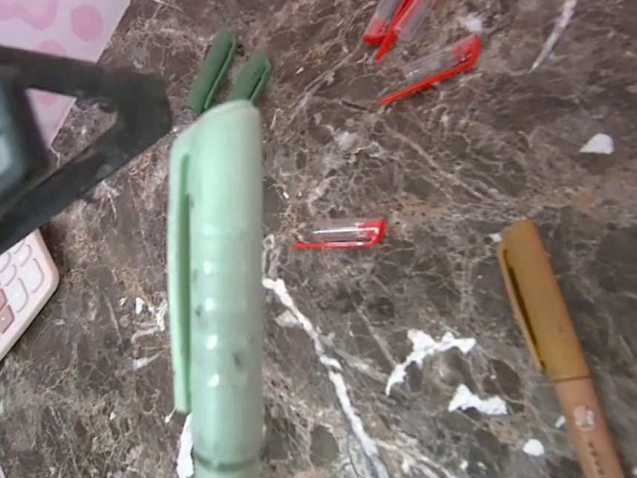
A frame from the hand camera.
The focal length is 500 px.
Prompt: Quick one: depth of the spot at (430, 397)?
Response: 23.3cm

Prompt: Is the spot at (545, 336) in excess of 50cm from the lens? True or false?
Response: False

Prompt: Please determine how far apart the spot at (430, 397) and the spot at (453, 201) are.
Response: 8.3cm

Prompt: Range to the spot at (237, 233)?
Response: 8.3cm

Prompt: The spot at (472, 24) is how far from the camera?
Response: 26.5cm

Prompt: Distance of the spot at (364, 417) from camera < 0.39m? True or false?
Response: True

